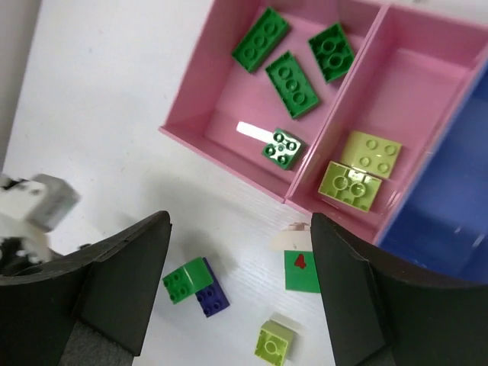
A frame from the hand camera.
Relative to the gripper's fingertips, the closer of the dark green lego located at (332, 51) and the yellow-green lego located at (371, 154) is the yellow-green lego.
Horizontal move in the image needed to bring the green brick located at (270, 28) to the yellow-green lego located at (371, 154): right.
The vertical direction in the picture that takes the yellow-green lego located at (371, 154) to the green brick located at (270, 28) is up.
